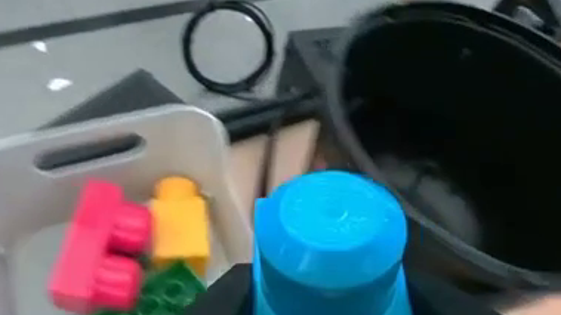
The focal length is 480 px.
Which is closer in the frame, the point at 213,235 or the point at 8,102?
the point at 213,235

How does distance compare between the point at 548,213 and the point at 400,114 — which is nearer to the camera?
the point at 548,213

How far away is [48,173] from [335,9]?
68.93 inches

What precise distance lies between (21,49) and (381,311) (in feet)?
5.356

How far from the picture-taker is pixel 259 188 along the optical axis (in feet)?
1.118

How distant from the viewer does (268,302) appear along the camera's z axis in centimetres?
8.6

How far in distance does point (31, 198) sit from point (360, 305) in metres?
0.242

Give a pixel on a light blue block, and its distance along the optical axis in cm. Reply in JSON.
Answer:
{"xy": [330, 302], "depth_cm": 7.6}

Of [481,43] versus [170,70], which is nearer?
[481,43]

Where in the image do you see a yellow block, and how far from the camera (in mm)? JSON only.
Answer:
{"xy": [178, 216], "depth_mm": 283}

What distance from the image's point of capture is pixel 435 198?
0.352 m

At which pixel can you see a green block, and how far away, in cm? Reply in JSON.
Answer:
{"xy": [138, 312], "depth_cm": 25.3}

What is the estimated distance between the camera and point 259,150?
0.360 m

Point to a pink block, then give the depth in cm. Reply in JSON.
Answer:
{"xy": [98, 250], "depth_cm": 23.9}

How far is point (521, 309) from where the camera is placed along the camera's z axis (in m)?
0.329

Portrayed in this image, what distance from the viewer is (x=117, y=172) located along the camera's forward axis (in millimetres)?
280

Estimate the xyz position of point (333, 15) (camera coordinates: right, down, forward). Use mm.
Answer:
(201, -533, 1858)

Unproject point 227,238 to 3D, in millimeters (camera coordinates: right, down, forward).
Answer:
(-33, 50, 293)

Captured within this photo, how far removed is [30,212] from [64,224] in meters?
0.022

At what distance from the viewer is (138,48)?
1.563m

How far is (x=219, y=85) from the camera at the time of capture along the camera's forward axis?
1.495m
